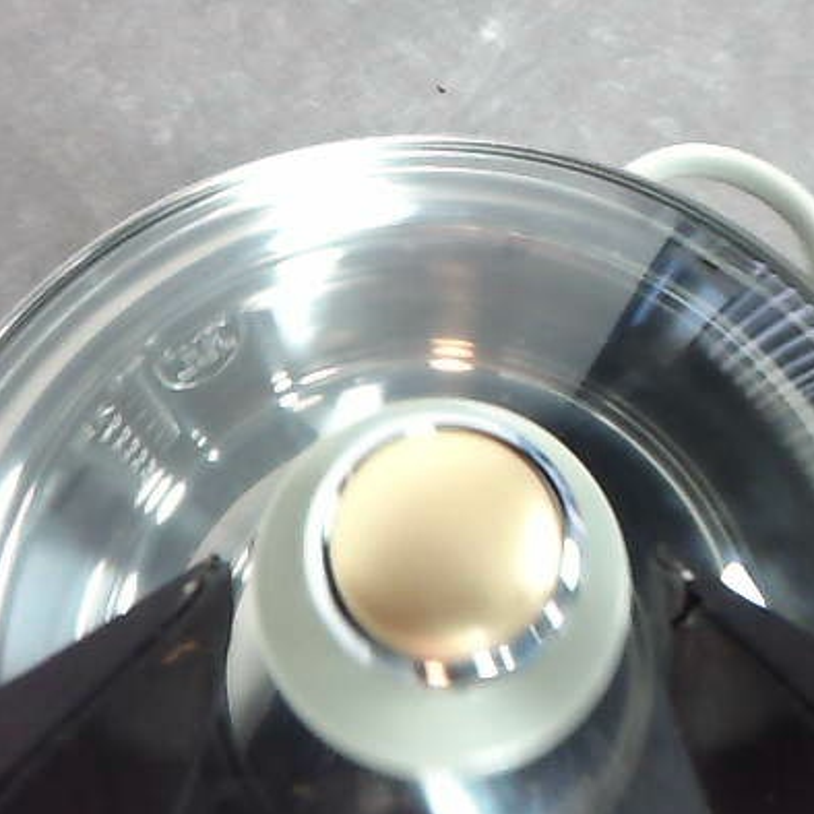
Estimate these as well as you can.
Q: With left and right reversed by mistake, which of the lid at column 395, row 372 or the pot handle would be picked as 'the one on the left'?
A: The pot handle.
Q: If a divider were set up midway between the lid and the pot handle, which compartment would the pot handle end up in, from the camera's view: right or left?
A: Right.
